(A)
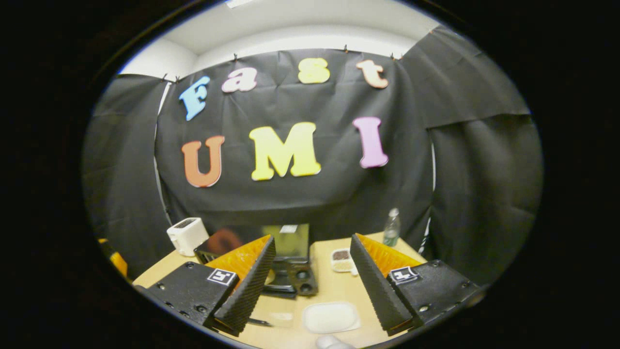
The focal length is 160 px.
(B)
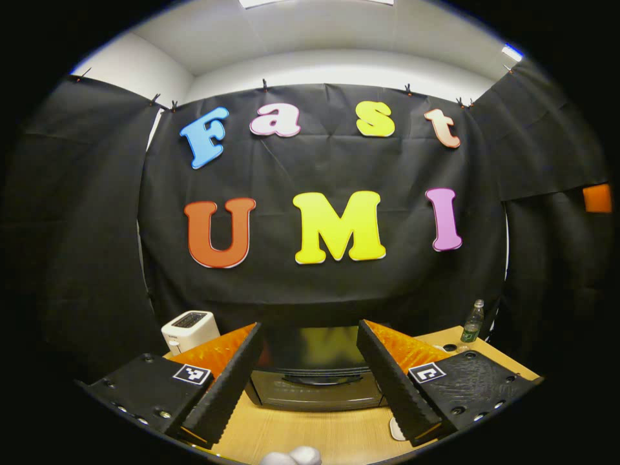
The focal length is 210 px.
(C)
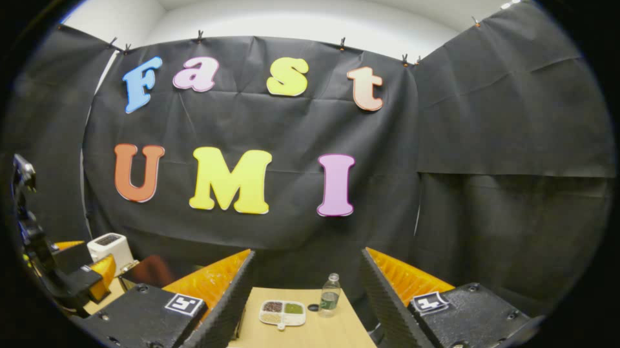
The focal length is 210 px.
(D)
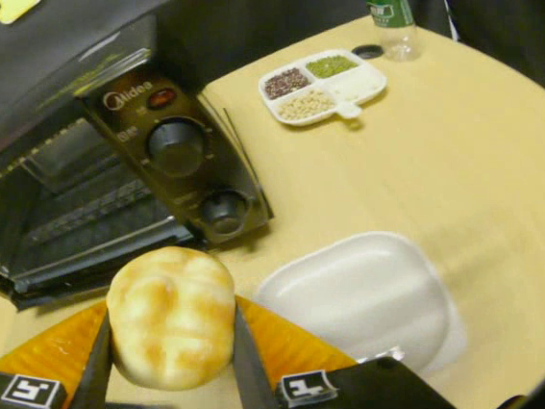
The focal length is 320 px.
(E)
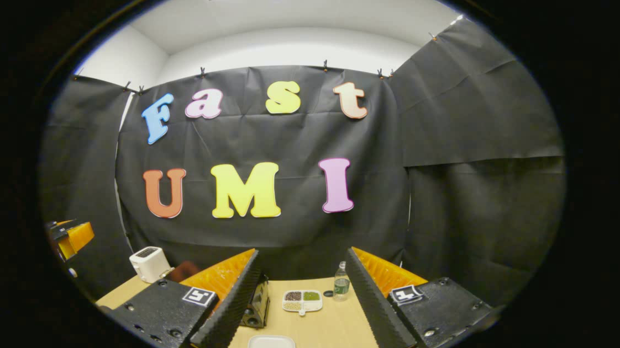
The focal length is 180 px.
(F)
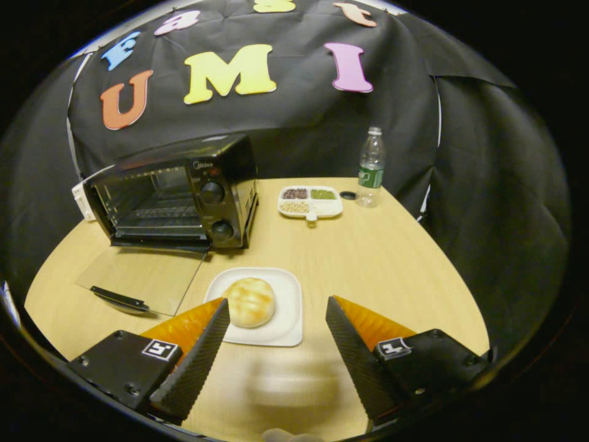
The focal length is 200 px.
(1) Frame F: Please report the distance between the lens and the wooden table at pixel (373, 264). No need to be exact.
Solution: 0.32 meters
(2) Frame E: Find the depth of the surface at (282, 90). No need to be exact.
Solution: 0.96 meters
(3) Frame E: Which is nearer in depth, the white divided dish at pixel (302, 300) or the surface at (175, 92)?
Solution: the white divided dish at pixel (302, 300)
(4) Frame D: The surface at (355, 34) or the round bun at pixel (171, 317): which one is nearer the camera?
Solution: the round bun at pixel (171, 317)
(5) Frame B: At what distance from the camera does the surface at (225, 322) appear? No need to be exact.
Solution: 0.68 meters
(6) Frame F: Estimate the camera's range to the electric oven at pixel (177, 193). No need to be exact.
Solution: 0.47 meters
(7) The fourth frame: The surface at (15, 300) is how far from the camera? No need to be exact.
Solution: 0.25 meters
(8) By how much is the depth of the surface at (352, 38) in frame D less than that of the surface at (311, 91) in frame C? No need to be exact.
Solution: 0.48 meters
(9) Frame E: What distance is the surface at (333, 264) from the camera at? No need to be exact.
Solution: 0.85 meters
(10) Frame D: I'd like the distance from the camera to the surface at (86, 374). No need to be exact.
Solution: 0.07 meters
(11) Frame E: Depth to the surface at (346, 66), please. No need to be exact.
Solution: 1.08 meters
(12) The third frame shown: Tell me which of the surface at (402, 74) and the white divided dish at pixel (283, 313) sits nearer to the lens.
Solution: the white divided dish at pixel (283, 313)
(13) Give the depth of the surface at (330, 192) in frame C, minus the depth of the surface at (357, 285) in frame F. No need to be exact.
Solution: 0.63 meters
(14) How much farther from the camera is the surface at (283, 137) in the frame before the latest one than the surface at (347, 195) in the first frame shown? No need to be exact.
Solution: 0.14 meters
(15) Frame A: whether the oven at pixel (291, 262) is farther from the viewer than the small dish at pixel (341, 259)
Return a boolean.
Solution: false
